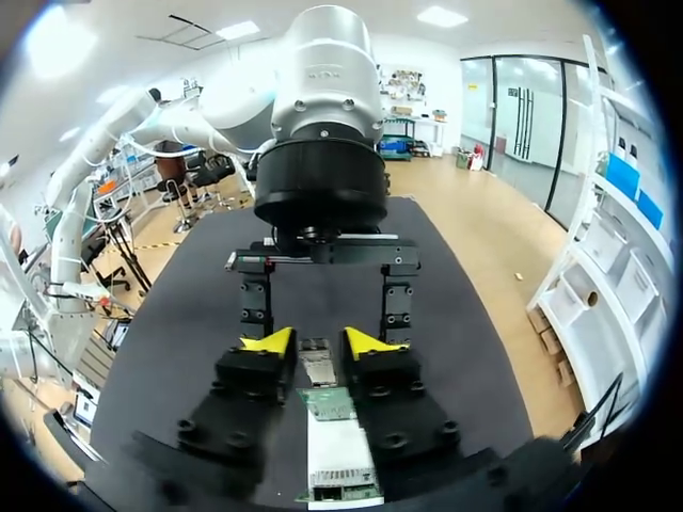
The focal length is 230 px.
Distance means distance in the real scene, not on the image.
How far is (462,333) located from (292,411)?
26.1cm

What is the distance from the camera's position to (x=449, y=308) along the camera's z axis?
31.9 centimetres

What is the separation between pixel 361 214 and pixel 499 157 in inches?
167.49

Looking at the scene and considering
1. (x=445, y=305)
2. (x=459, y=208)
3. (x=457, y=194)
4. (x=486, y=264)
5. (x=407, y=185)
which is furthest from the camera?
(x=407, y=185)

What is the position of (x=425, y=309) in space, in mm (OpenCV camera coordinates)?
(155, 97, 327)

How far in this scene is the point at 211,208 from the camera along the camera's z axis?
2.430 metres

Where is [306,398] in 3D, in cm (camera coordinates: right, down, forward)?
(-1.4, 10.1, 12.8)

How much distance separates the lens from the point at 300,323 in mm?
330

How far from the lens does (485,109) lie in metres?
2.603

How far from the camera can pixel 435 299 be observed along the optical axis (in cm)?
33.9

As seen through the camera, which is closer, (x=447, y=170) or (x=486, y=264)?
(x=486, y=264)

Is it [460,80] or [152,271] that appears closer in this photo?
[152,271]

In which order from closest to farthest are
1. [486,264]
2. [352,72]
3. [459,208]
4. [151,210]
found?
[352,72] < [486,264] < [459,208] < [151,210]

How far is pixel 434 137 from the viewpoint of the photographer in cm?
343.7

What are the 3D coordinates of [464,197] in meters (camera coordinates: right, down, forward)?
(1.571, -0.587, 2.201)

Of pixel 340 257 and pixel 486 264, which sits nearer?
pixel 340 257

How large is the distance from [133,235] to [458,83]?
19.125 feet

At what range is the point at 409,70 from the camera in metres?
2.697

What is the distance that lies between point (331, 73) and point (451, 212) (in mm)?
2204

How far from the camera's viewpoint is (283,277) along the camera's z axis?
1.352 feet

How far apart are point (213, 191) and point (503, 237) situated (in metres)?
3.425

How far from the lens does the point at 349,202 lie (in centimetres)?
9.2

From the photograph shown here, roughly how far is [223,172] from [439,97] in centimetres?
369.3
